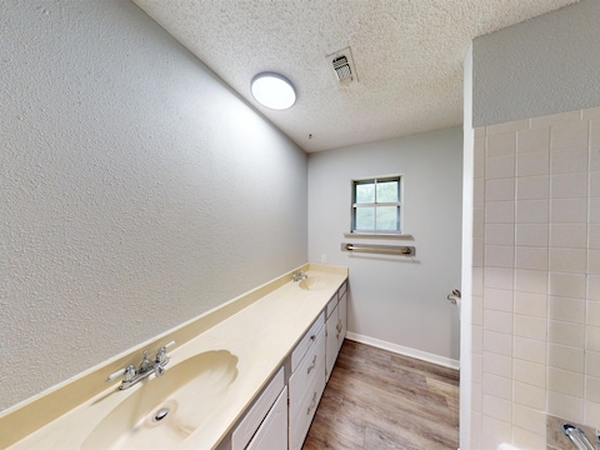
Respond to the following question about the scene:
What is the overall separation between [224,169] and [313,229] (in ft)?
4.10

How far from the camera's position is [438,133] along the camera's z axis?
173cm

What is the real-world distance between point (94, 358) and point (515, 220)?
177 cm

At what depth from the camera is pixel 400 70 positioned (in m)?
1.13

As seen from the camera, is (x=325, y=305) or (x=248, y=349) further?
(x=325, y=305)

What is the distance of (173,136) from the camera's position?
1.04 m

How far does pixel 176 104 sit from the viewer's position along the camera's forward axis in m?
1.05

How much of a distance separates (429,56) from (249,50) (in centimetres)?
95

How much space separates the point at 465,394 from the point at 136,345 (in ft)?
5.30

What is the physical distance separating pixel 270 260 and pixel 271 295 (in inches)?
11.2

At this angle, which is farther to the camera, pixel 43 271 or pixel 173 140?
pixel 173 140

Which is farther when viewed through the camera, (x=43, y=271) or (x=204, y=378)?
(x=204, y=378)

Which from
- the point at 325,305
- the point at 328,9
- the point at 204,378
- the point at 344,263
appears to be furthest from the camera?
the point at 344,263

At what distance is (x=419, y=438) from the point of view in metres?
1.22

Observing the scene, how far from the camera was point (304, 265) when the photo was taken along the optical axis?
2.24 m

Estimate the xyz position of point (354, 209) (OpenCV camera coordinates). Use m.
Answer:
(0.65, -0.17, 2.17)

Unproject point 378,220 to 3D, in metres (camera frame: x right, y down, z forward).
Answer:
(0.87, -0.05, 2.06)

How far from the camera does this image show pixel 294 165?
204cm

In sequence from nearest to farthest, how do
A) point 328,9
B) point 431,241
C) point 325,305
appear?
1. point 328,9
2. point 325,305
3. point 431,241

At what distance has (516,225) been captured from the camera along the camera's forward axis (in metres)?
0.80

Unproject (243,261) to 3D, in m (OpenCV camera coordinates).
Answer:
(-0.37, 0.26, 1.46)

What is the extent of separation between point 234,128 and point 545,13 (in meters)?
1.58

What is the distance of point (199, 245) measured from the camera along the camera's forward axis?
117cm
